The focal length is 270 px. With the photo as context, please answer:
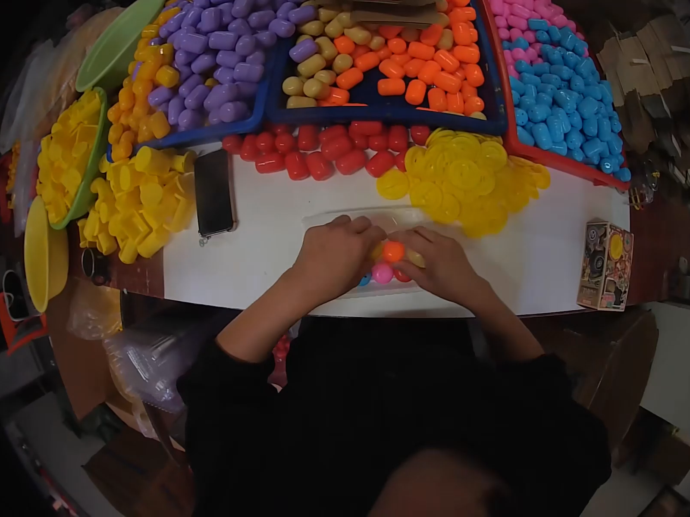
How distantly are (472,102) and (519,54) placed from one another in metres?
0.19

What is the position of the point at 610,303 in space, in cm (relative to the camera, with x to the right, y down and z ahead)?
(53.3, 9.5, 32.7)

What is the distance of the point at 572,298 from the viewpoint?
15.77 inches

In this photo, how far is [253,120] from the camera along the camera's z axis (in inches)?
13.27

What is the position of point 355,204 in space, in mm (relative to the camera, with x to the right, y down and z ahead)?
(16, -85, 412)

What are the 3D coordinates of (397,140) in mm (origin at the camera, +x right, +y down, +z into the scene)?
(80, -187, 382)

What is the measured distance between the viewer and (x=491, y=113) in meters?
0.34

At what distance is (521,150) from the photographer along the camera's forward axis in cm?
33.2

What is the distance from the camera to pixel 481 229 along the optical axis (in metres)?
0.40

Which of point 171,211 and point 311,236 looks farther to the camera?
point 171,211

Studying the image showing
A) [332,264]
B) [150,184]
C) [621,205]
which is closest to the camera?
[332,264]

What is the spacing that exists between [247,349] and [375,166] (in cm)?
31.1

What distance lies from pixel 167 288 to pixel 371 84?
531mm

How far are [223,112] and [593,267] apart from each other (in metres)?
0.72

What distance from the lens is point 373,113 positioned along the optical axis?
1.103 ft

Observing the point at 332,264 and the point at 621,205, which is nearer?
the point at 332,264

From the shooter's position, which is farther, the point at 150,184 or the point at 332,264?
the point at 150,184

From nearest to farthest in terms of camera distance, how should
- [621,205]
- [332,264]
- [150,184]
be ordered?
[332,264] → [150,184] → [621,205]

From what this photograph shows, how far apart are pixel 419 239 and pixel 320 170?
0.610ft

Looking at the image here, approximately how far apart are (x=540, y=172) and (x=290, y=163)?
1.473 feet

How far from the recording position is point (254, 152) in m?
0.39

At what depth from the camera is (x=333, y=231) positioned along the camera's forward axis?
0.940 ft

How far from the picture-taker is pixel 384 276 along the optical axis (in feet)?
1.23
